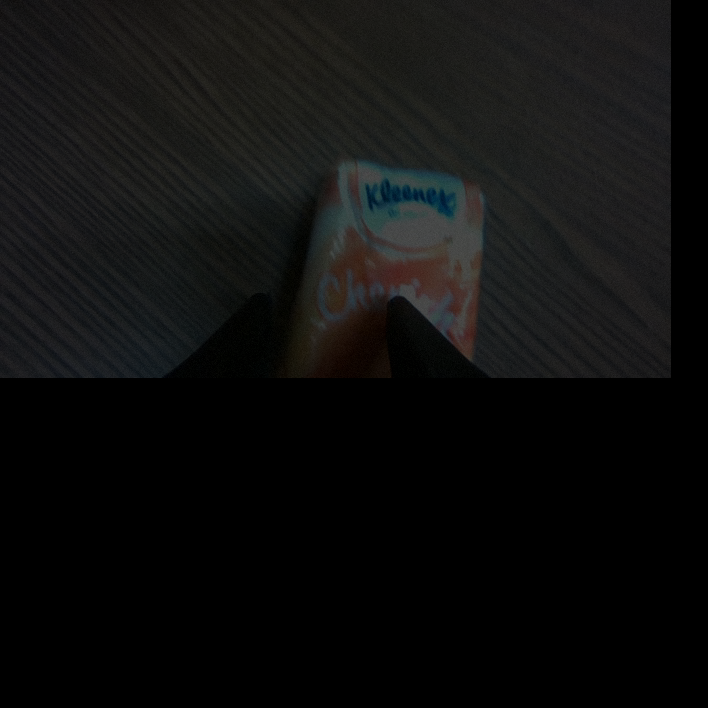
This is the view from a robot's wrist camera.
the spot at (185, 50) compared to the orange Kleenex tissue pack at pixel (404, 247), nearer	The orange Kleenex tissue pack at pixel (404, 247).
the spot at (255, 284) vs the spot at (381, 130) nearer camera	The spot at (255, 284).
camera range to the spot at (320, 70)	140mm.
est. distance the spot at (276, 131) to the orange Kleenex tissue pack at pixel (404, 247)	66mm.
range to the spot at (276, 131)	130mm.
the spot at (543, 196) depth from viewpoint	142mm.
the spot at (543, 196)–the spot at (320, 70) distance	107mm.
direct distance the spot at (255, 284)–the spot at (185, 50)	94mm.
